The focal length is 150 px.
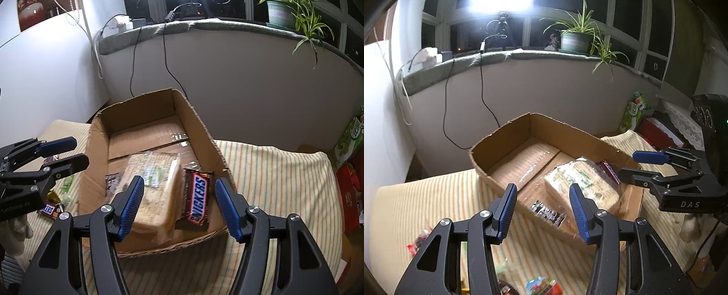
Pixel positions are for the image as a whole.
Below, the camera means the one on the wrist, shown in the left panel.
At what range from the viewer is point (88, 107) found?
58.0 centimetres

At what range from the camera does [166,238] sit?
137mm

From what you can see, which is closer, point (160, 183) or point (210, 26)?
point (160, 183)

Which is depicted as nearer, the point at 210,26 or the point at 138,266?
the point at 138,266

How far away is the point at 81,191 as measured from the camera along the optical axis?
0.492 feet

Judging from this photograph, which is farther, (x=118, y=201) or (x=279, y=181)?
(x=279, y=181)

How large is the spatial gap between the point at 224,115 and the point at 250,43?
29.7cm

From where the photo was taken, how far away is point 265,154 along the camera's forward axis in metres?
0.22

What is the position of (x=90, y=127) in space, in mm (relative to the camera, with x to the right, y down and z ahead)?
(-162, -34, 229)

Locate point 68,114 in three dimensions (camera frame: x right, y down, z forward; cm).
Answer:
(-47.4, -13.4, 48.0)

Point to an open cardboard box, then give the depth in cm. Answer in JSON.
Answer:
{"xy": [139, 100], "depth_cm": 27.4}

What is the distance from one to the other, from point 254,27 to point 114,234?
1.670 feet

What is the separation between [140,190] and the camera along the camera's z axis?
111 mm

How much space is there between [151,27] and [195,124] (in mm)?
415

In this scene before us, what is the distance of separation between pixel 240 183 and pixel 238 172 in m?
0.02

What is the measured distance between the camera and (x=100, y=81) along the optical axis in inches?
23.64

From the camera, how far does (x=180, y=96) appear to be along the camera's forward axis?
0.850 ft

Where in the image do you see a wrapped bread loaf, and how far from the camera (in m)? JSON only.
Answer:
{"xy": [153, 190], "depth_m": 0.168}

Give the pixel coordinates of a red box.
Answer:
[351, 190]

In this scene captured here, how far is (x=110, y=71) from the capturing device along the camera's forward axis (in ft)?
1.81
